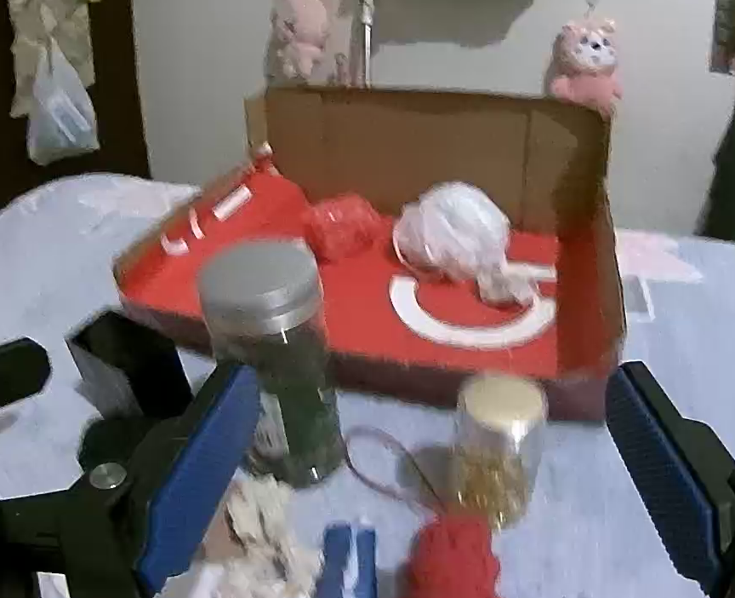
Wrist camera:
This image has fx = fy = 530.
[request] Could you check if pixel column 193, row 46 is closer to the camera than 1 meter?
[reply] nope
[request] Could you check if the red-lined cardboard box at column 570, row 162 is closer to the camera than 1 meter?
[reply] yep
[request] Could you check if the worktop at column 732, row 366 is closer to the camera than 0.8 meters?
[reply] yep
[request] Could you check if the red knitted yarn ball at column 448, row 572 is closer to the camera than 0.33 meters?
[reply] yep
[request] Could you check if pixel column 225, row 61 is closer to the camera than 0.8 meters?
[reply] nope
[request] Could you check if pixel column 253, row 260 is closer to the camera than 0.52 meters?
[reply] yep
